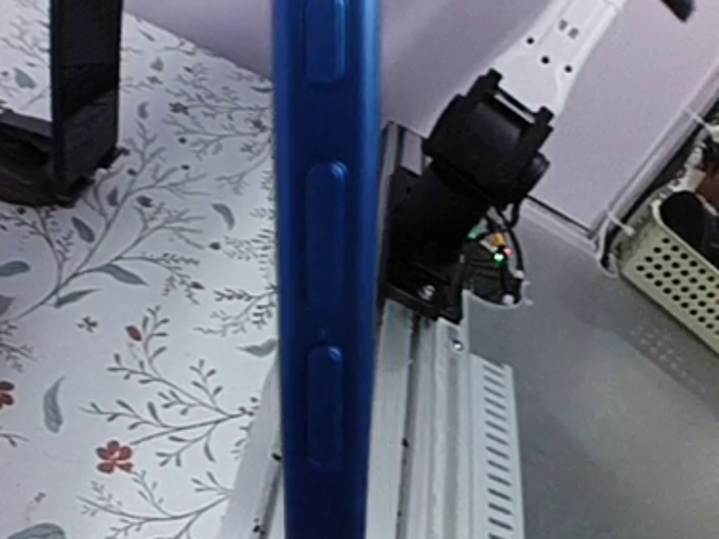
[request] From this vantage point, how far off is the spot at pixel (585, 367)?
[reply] Roughly 21.2 in.
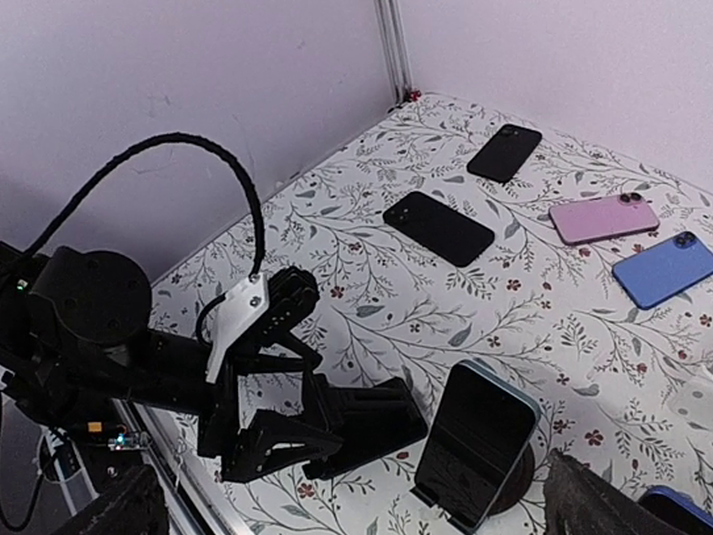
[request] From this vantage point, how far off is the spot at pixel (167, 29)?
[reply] Roughly 20.6 in.
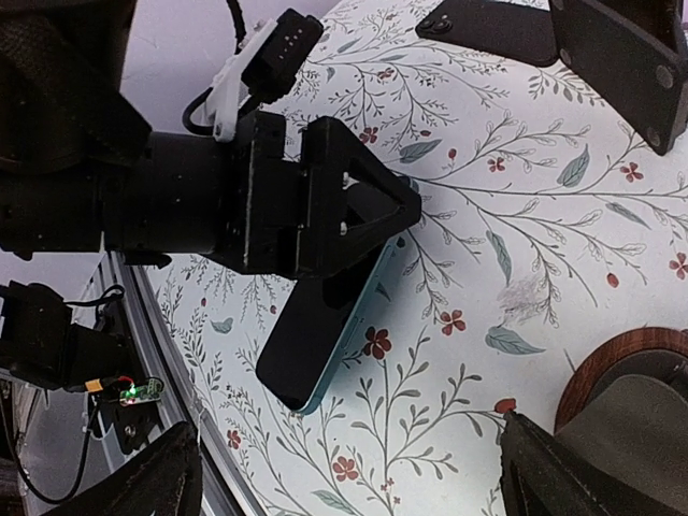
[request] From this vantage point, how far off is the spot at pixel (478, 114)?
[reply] Roughly 9.3 in.
